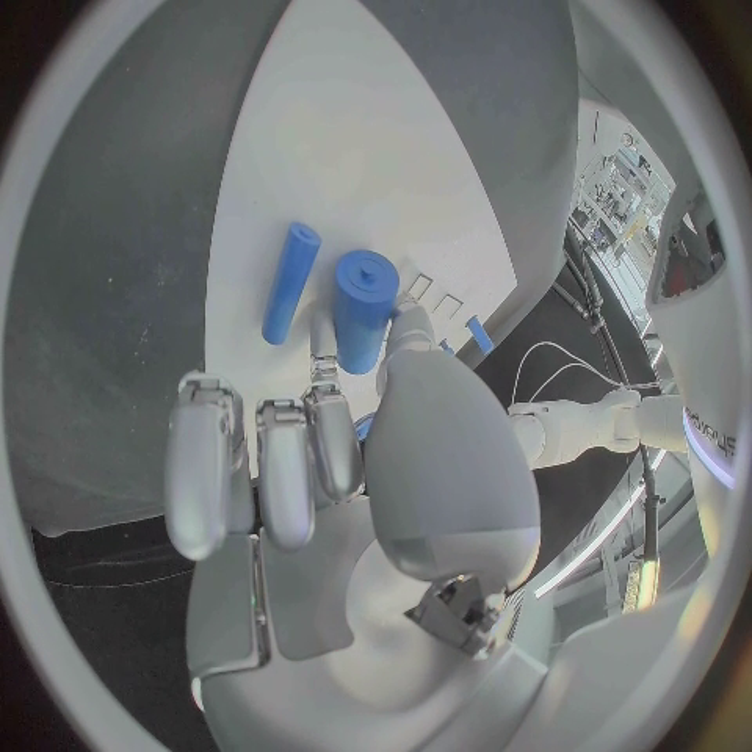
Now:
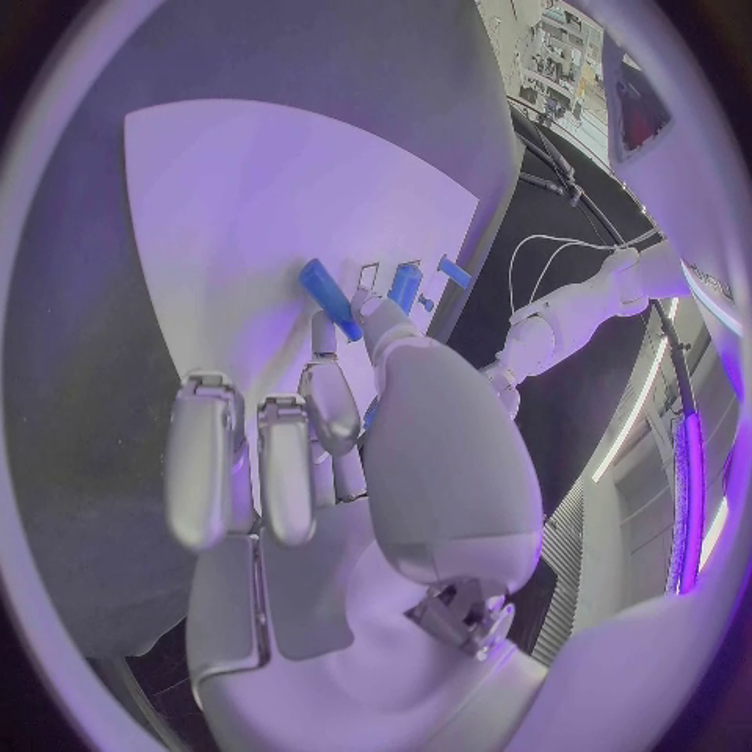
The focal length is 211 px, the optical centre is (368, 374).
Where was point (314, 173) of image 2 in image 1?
[422, 158]
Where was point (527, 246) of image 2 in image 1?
[541, 350]
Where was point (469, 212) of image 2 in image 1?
[507, 289]
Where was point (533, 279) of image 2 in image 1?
[538, 382]
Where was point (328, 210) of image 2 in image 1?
[416, 199]
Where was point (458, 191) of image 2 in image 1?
[507, 264]
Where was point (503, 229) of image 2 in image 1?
[524, 325]
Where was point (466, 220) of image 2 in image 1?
[502, 294]
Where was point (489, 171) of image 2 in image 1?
[534, 263]
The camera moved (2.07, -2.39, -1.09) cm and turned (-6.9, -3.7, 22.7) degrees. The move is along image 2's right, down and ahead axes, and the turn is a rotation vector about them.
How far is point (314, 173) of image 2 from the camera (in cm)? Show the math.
Match in image 1: (422, 158)
Lens distortion: too large to triangulate
Depth by eye ≈ 8.3 cm
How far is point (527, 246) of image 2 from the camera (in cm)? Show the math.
Match in image 1: (541, 350)
Lens distortion: too large to triangulate
Depth by eye ≈ 50.5 cm
